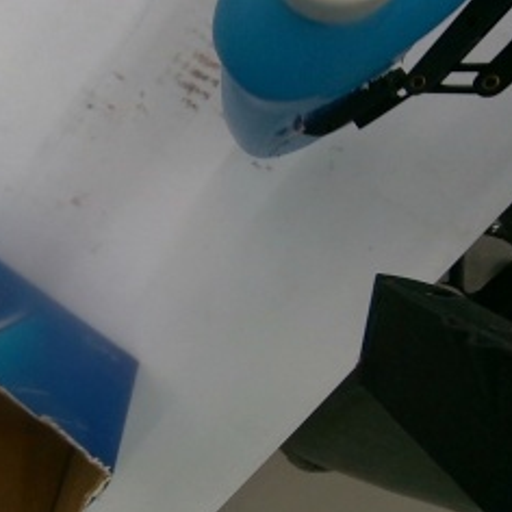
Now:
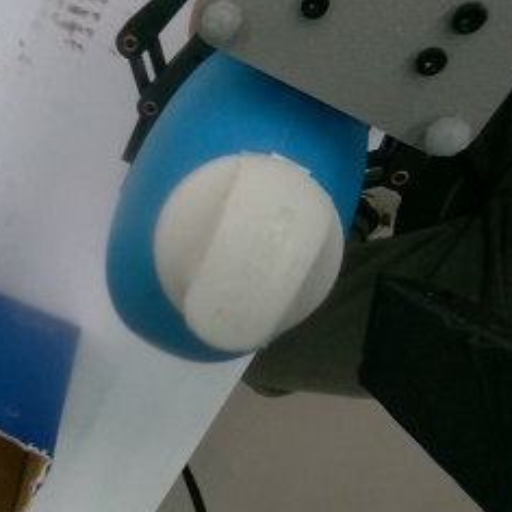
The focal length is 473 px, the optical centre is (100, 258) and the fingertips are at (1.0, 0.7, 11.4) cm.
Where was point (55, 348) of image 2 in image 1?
[116, 375]
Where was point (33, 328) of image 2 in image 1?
[99, 352]
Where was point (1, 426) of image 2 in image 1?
[72, 434]
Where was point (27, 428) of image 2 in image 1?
[93, 442]
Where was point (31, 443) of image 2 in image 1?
[97, 457]
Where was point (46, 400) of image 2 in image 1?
[109, 420]
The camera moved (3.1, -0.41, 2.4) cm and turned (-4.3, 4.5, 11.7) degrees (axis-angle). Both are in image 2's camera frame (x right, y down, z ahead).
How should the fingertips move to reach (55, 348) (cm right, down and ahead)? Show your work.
Same point in image 1: (116, 375)
Lens distortion: small
Without the rotation = (116, 375) rotated by (4.3, -4.5, -11.7) degrees = (99, 336)
Parallax in x = 99 - 55 = 44 px
Pixels from centre = 99 - 100 = -1 px
Depth = (focal length * move right - pixels from centre * move ahead) / parallax = (473 * 3.1 - (-1) * 2.4) / 44 = (1466.3 - (-2.4)) / 44 = 1468.7 / 44 = 33.4 cm
Right of the camera = (x - centre x) * depth / focal length = (55 - 100) * 33.4 / 473 = -3.2 cm
Down from the camera = (y - centre y) * depth / focal length = (348 - 258) * 33.4 / 473 = 6.4 cm
From the fingertips = (right, down, depth) - fingertips = (-3.2, 6.4, 33.4) - (1.0, 0.7, 11.4) = (-4.2, 5.7, 22.0) cm
Would closing now pinch that exact spot? no
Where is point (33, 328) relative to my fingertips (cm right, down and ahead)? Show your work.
Same point in image 1: (99, 352)
Lens distortion: small
Without the rotation = (99, 352) rotated by (4.3, -4.5, -11.7) degrees = (78, 318)
Parallax in x = 78 - 33 = 45 px
Pixels from centre = 78 - 100 = -22 px
Depth = (focal length * move right - pixels from centre * move ahead) / parallax = (473 * 3.1 - (-22) * 2.4) / 45 = (1466.3 - (-52.8)) / 45 = 1519.1 / 45 = 33.8 cm
Right of the camera = (x - centre x) * depth / focal length = (33 - 100) * 33.8 / 473 = -4.8 cm
Down from the camera = (y - centre y) * depth / focal length = (328 - 258) * 33.8 / 473 = 5.0 cm
From the fingertips = (right, down, depth) - fingertips = (-4.8, 5.0, 33.8) - (1.0, 0.7, 11.4) = (-5.8, 4.3, 22.4) cm
Would closing now pinch that exact spot? no
